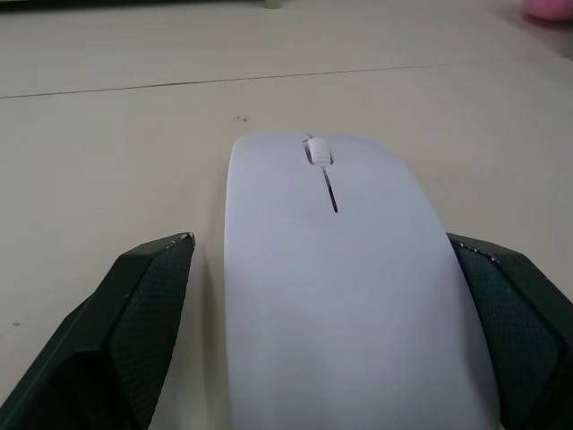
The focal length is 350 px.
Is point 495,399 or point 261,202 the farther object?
point 261,202

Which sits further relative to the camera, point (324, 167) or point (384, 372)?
point (324, 167)

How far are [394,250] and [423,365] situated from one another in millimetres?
28

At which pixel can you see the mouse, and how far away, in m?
(345, 296), 0.081 m

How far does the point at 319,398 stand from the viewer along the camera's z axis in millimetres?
69

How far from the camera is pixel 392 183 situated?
0.359 ft

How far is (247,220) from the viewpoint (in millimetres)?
97

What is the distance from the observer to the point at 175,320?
0.284 feet

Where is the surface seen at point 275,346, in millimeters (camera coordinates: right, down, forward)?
(-2, 28, 74)

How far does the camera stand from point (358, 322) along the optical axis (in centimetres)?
7.7

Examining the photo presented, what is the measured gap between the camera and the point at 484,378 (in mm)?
74

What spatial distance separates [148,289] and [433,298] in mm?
65

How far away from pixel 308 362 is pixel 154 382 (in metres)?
0.04

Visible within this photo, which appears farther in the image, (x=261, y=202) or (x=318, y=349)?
(x=261, y=202)

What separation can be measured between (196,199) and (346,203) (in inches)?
2.00

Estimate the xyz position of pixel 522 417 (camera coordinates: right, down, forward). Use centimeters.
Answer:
(4.6, 3.9, 6.6)

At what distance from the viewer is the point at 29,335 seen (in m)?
0.08

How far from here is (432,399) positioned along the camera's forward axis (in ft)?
0.23
